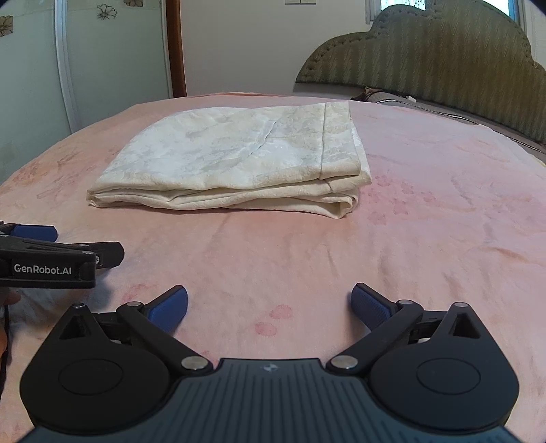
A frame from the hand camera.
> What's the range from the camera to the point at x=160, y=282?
about 15.4 cm
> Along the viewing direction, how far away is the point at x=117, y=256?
about 14.7 cm
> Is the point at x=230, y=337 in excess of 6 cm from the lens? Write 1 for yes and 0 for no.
1
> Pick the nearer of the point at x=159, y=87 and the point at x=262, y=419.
the point at x=262, y=419
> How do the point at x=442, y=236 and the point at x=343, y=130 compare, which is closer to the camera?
the point at x=442, y=236
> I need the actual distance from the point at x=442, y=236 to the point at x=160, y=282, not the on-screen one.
about 22.9 cm
